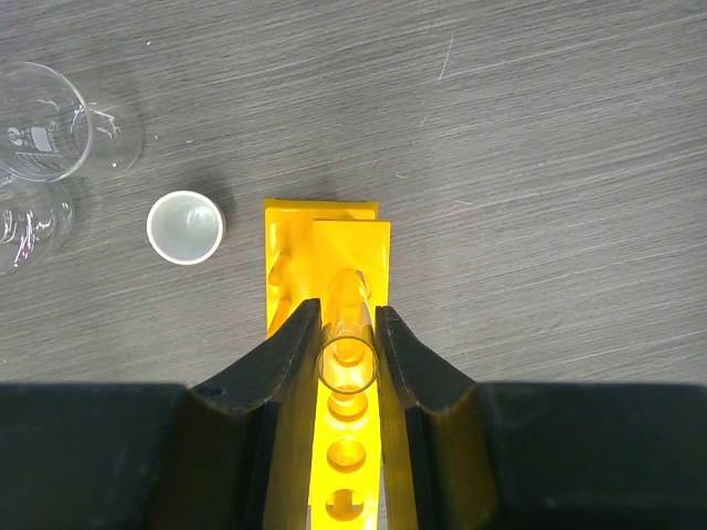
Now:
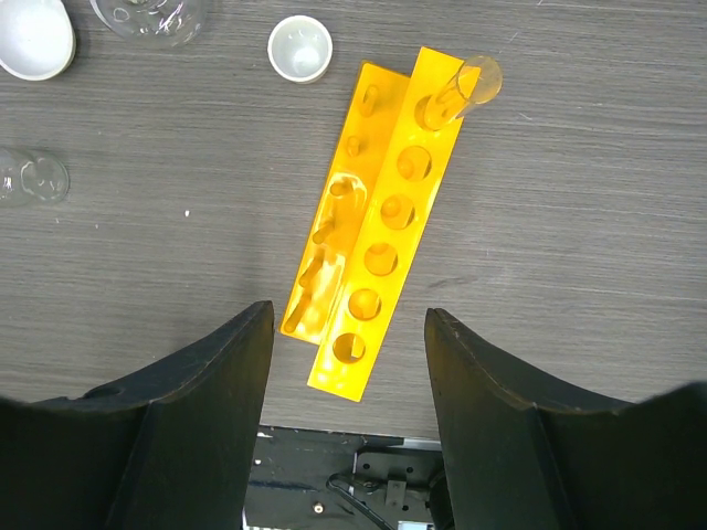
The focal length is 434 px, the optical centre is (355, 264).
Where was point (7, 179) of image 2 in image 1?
out of view
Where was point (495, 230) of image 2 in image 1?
[467, 329]
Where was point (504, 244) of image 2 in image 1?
[481, 340]
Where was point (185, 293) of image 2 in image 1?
hidden
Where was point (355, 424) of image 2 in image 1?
out of view
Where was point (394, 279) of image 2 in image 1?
[370, 472]
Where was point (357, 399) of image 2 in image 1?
out of view
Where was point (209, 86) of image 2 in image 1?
[106, 278]
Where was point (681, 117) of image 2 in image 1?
[633, 151]
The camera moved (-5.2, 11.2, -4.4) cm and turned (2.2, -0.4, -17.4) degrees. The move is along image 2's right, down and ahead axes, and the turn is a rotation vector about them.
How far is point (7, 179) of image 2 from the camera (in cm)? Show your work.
Match in image 1: out of view, so can't triangulate
Depth by eye ~ 30.3 cm
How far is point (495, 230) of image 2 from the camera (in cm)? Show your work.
Match in image 1: (467, 329)
Lens distortion: small
With the camera's turn undone = (467, 329) rotated by (-2.2, 0.4, 17.4) degrees = (444, 377)
Parallax in y = 377 - 230 = 147 px
Pixels from centre = 377 - 264 = 113 px
Depth = (focal length * move down - pixels from centre * move ahead) / parallax = (434 * 11.2 - 113 * (-4.4)) / 147 = (4860.8 - (-497.2)) / 147 = 5358 / 147 = 36.4 cm
